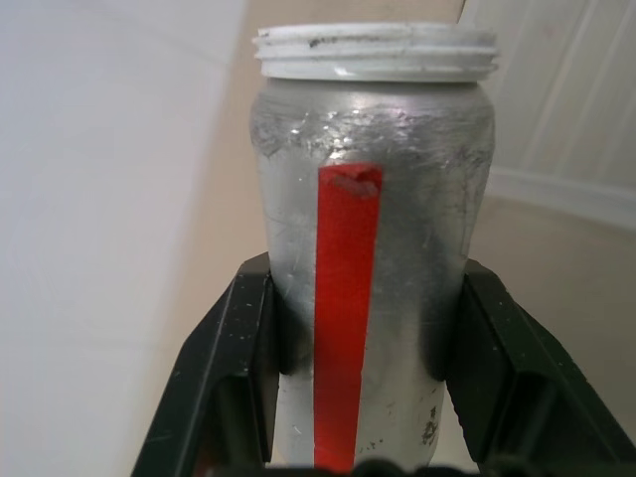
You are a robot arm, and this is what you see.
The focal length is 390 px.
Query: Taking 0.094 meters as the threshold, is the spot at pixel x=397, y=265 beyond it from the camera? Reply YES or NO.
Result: NO
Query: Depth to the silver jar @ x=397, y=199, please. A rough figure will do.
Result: 6 centimeters
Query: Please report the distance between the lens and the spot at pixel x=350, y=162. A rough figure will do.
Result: 6 centimeters
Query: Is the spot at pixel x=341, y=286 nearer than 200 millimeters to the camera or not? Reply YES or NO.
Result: YES
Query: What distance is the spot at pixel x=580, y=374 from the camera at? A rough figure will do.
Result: 6 centimeters
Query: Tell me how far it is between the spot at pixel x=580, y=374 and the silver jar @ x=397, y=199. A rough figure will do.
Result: 4 centimeters
